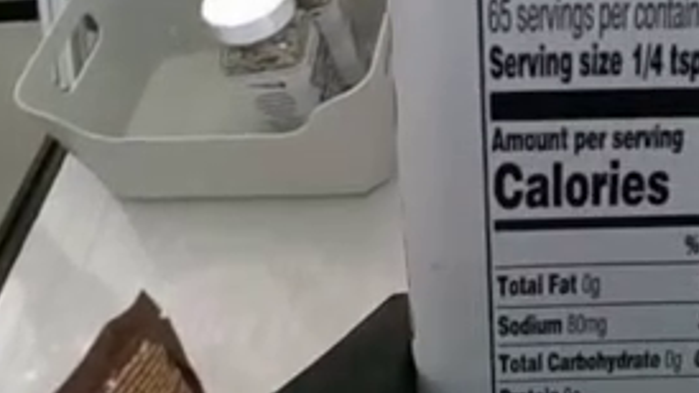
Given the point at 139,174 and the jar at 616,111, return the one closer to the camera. That's the jar at 616,111.
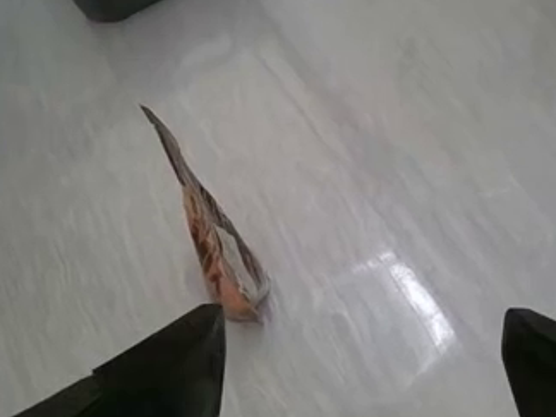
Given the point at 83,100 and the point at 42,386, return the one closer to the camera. That's the point at 42,386.
